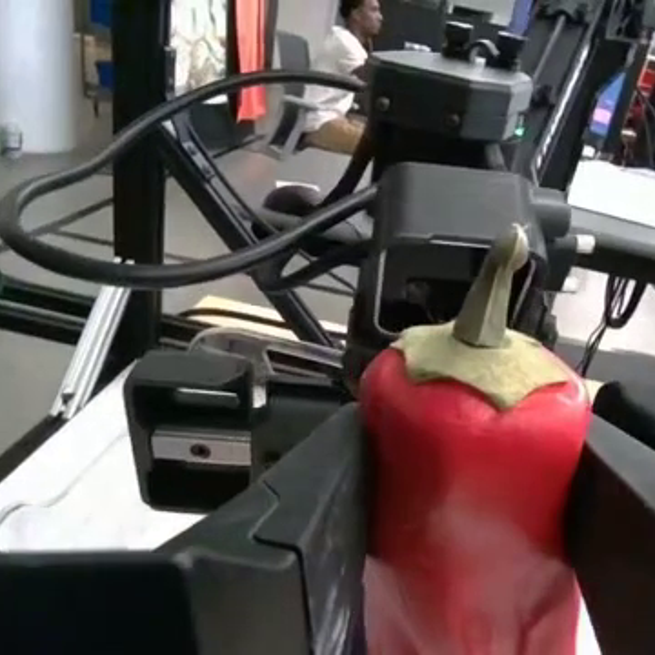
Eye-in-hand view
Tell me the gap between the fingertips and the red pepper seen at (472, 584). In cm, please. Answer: ~2.7 cm
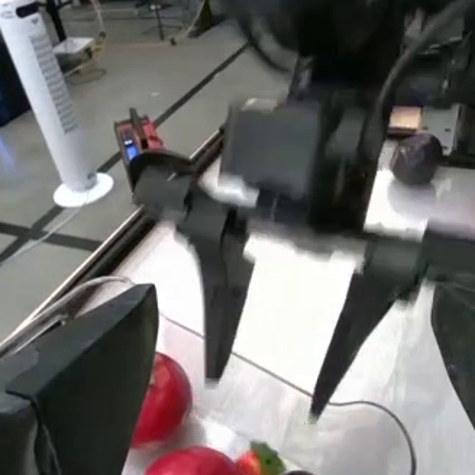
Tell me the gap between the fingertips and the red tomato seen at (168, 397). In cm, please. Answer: ~25.0 cm
